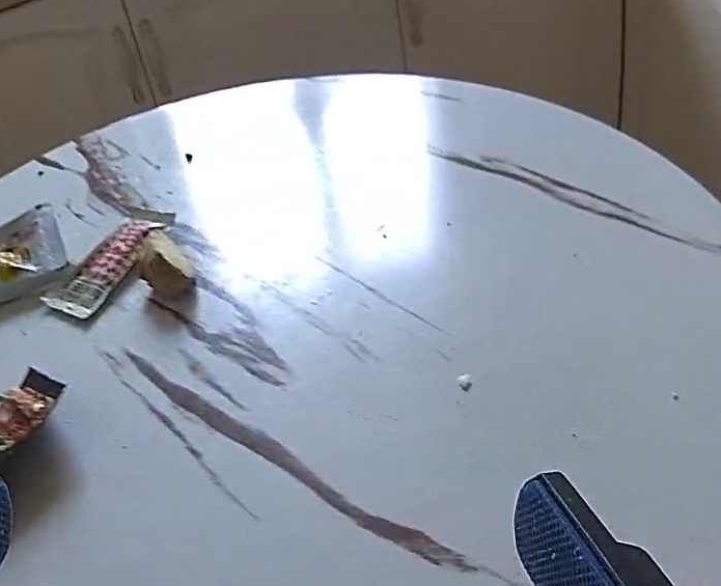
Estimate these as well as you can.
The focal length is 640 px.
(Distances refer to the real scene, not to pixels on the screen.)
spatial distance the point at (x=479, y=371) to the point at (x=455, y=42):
88.1 cm.
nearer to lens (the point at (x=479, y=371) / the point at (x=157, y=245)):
The point at (x=479, y=371).
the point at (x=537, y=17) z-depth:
98.9 cm.
